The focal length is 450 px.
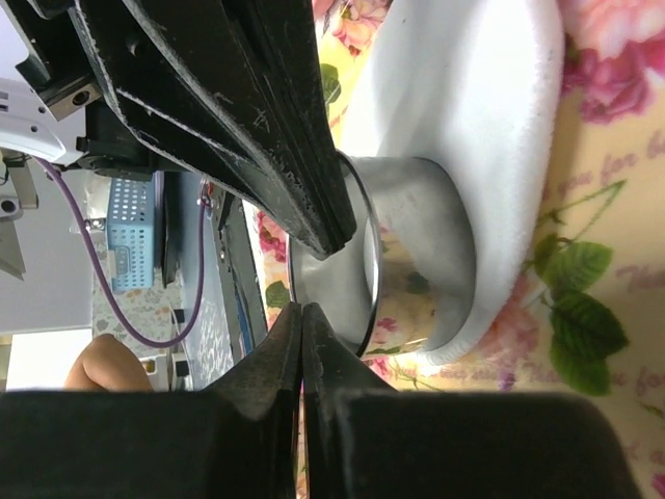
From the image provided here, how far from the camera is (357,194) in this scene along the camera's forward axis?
5.79 inches

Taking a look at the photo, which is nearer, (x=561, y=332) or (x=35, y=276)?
(x=561, y=332)

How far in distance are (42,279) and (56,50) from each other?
244.6 cm

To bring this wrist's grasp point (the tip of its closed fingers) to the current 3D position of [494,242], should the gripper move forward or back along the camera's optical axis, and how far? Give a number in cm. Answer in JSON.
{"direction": "back", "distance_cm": 3.1}

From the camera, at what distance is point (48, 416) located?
0.103 ft

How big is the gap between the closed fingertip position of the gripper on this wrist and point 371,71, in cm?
9.1

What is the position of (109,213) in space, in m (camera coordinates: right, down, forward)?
(-0.413, -0.066, 0.806)

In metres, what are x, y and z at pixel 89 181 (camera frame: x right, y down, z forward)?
(-0.591, -0.166, 1.057)

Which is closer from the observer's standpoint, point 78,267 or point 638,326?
point 638,326

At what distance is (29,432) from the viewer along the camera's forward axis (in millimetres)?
30

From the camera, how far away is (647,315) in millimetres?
92

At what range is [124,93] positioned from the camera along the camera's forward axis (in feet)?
0.406

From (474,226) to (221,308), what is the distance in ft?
1.370

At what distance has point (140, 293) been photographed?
2248 mm

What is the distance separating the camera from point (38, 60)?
0.405 feet

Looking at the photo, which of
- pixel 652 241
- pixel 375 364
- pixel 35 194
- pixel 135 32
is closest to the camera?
pixel 652 241

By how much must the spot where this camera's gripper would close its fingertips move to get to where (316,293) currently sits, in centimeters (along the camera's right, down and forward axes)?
(0.3, -0.3, 2.5)

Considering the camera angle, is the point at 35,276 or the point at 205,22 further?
the point at 35,276

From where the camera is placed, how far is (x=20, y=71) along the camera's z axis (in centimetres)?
12.6

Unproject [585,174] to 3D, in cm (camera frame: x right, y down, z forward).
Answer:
(5.6, -1.7, 10.3)

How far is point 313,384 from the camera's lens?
3.13 inches

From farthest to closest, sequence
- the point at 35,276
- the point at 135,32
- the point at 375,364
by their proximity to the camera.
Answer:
1. the point at 35,276
2. the point at 375,364
3. the point at 135,32

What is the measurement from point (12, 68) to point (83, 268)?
1803 mm

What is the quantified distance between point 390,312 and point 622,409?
55mm

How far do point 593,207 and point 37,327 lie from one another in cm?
245.5

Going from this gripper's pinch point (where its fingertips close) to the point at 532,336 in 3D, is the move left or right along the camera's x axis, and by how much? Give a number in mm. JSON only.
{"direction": "right", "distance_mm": 61}

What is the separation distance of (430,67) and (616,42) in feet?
0.163
